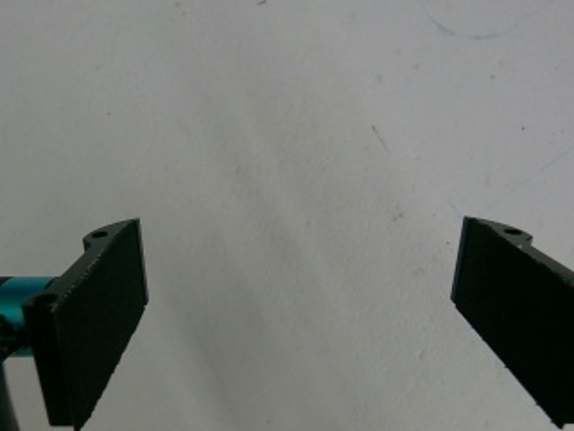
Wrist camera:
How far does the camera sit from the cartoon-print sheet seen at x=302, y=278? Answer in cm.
Not in view.

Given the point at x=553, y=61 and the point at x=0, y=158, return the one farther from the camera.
The point at x=553, y=61.

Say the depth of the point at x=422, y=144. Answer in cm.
19.9 cm.

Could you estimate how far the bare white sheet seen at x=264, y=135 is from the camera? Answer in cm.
18.3 cm.

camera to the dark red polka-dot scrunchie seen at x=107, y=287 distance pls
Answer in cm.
Not found.

